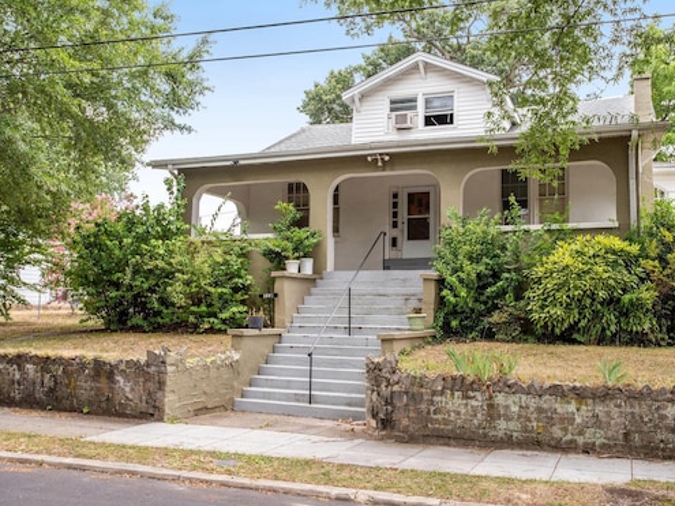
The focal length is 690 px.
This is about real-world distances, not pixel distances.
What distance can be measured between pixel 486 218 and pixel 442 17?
4.02 m

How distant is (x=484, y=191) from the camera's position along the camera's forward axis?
18053 millimetres

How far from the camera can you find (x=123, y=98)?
1625 cm

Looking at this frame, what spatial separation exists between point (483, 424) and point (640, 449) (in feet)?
5.79

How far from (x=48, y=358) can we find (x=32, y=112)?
6031 mm

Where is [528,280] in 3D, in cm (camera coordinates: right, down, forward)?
(359, 51, 1296)

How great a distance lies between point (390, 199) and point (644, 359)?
970cm

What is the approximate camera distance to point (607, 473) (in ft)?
23.0

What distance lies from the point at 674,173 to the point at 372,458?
2015 cm

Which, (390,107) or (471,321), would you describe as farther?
(390,107)

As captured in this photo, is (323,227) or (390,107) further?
(390,107)

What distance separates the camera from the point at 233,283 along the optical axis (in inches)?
594

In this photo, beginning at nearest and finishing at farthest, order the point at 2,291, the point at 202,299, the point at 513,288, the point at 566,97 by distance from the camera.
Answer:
the point at 566,97 → the point at 513,288 → the point at 202,299 → the point at 2,291

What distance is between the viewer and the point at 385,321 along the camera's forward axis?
43.1 ft

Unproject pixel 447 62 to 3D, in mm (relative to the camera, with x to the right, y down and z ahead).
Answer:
(2932, -5062, 18361)

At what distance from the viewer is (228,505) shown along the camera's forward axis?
6.06m

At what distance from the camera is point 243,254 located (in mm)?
15940

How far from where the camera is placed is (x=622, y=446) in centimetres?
777

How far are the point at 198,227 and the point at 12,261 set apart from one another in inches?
206

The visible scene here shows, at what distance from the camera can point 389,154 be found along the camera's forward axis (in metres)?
15.6

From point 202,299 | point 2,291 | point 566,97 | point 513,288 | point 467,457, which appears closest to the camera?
point 467,457

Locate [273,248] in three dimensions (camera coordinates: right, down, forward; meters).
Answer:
(-1.42, -0.09, 15.43)
